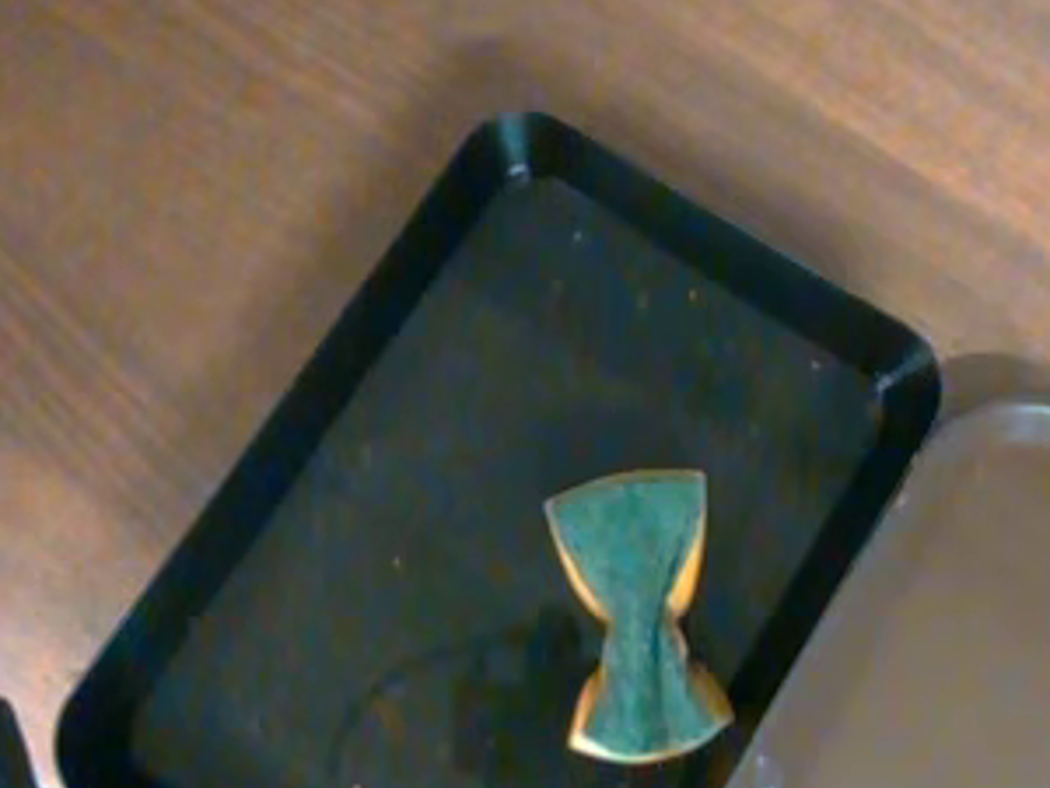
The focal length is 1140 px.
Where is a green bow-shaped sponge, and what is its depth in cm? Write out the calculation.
Position in the image: (631, 611)
Edge pixels: (624, 475), (653, 760)
Apparent size = √((653 - 624)² + (760 - 475)²) = 286 px
Physical size ≈ 9.2 cm
Depth = focal length · physical size / apparent size = 1140 · 9.2 / 286 = 36.7 cm
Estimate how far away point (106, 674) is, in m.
0.372
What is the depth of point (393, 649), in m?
0.395
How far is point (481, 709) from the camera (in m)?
0.391
